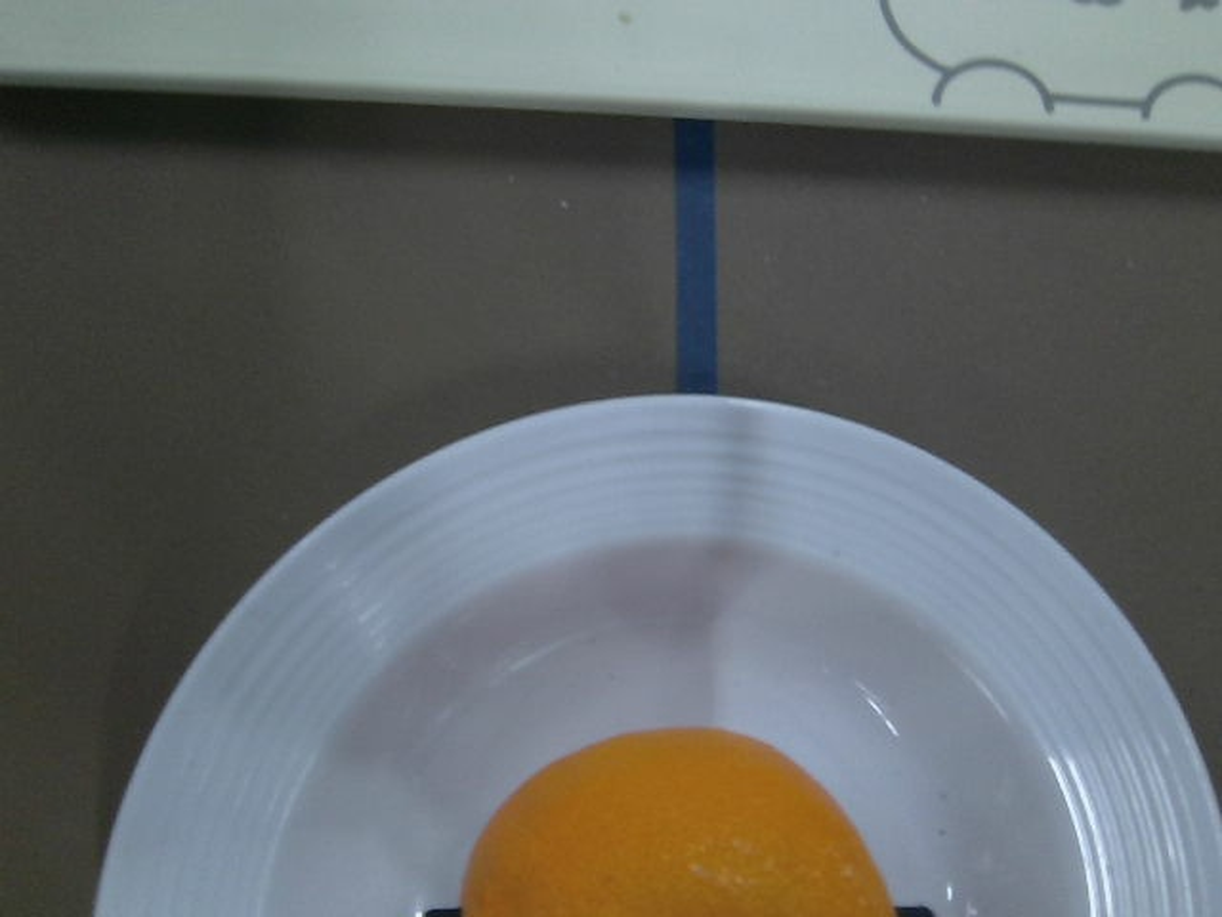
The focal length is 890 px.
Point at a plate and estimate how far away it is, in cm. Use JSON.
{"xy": [583, 574], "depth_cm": 18.8}
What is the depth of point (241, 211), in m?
0.211
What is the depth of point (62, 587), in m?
0.202
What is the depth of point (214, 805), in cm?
17.5
